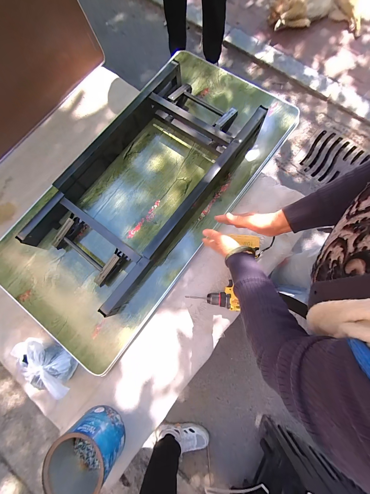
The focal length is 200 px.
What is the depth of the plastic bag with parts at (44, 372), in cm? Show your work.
Endpoints: (14, 346), (68, 391)
True size ≈ 21.5 cm
Apparent size = √((68 - 14)² + (391 - 346)²) = 70 px
Distance from the camera = focal length · true size / apparent size = 200 · 21.5 / 70 = 61.4 cm
